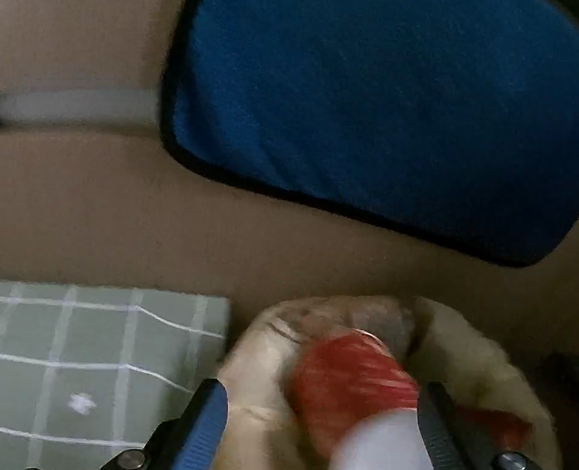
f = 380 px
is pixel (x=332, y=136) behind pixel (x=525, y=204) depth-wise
No
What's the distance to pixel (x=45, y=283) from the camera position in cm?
Roughly 23.2 cm.
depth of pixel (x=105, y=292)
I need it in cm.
Depth: 24.0 cm.
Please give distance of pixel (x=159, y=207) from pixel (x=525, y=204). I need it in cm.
~27.7 cm
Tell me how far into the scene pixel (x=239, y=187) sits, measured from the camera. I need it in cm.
About 22.3 cm.
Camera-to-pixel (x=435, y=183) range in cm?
Approximately 24.2 cm.
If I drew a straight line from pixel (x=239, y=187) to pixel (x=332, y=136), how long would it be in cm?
roughly 6.2 cm
